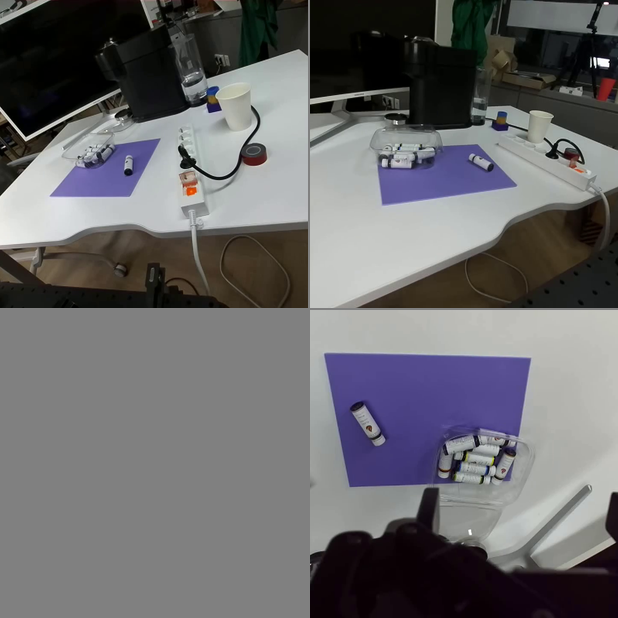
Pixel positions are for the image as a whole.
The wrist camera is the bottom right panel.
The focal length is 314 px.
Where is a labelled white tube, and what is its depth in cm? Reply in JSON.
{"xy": [367, 422], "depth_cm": 52.0}
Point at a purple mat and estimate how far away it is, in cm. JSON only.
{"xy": [431, 391], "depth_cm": 52.8}
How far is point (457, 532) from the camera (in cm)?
73.6
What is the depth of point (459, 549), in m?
0.10
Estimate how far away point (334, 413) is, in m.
0.53
